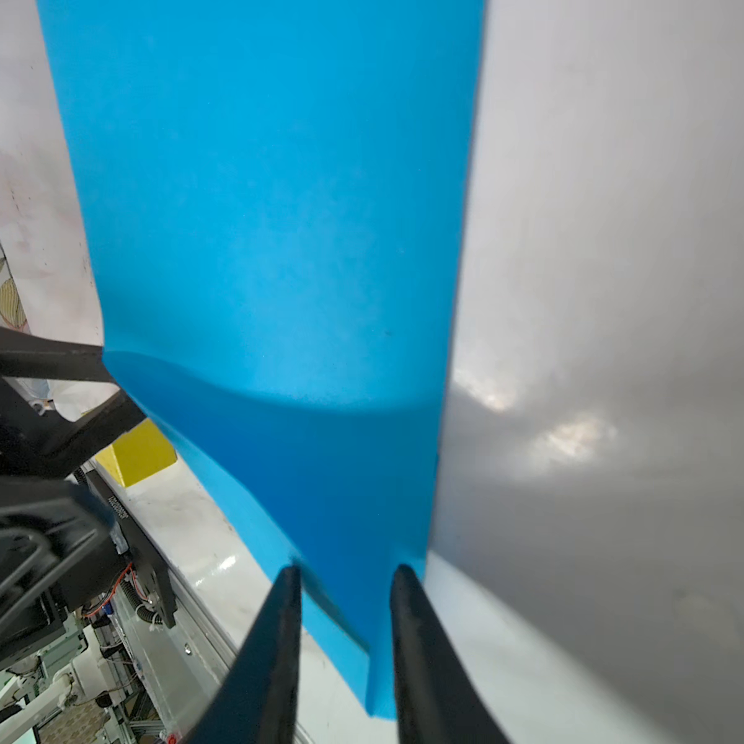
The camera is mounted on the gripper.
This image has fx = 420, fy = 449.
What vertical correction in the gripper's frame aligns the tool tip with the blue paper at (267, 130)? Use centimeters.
up 8.7

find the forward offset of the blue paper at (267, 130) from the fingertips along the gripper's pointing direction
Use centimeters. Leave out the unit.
1.6

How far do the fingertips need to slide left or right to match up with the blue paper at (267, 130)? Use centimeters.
left 1.1

